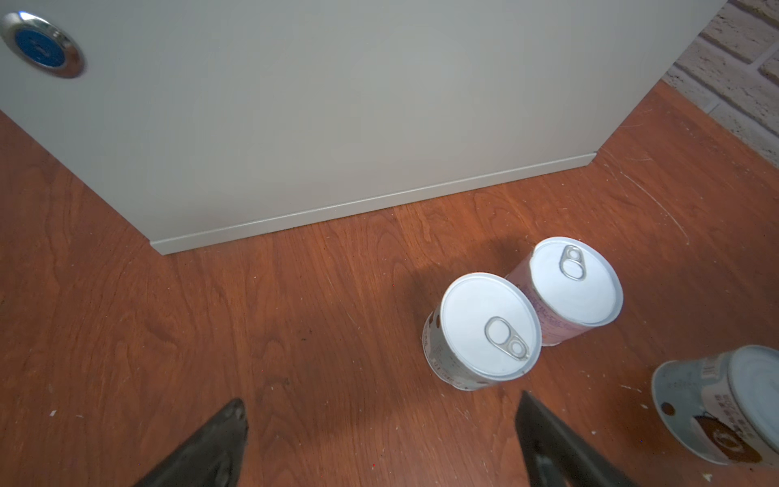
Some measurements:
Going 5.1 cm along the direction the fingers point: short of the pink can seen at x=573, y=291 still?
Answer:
yes
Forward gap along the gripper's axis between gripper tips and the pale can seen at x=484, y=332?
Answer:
~9.2 cm
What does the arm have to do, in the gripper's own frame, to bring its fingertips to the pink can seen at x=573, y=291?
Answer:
right: 15.7 cm / down: 3.6 cm / forward: 12.1 cm
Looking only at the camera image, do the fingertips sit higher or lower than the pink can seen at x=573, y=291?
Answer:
lower
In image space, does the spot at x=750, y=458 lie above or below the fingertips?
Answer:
below
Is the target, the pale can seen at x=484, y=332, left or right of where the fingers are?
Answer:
right
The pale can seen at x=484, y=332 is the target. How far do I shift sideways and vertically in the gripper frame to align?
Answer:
right: 7.6 cm / down: 5.0 cm
